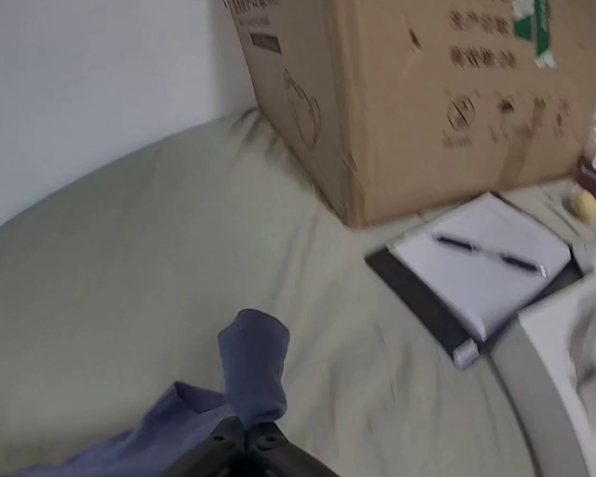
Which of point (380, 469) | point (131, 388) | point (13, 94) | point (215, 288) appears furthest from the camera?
point (13, 94)

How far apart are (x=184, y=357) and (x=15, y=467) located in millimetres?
268

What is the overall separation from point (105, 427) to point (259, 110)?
78.7cm

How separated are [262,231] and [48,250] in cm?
45.7

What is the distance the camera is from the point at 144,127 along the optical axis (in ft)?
2.464

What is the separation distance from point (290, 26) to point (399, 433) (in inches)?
17.33

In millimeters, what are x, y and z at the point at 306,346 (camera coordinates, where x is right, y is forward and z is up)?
(10, 275, -101)

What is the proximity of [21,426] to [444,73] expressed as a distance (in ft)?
2.068

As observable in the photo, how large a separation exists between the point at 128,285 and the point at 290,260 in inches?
8.69

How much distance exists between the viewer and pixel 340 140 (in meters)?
0.332

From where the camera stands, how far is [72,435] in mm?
210

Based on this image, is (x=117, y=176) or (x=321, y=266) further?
(x=117, y=176)

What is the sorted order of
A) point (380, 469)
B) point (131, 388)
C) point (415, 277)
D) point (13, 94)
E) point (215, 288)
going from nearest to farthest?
1. point (380, 469)
2. point (131, 388)
3. point (415, 277)
4. point (215, 288)
5. point (13, 94)

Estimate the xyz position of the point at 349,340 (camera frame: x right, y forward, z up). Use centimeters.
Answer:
(5.0, 27.5, -9.4)

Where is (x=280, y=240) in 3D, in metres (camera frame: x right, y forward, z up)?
(-0.023, 0.388, -0.003)

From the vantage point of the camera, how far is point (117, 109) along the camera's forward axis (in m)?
0.692

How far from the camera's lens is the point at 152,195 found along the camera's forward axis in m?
0.534

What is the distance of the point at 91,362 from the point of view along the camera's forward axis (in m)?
0.278

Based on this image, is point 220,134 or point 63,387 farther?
point 220,134

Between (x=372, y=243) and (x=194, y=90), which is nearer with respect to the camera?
(x=372, y=243)

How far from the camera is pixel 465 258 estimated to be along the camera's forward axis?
0.315m

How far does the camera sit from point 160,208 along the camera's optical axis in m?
0.494

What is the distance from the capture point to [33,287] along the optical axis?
0.399m
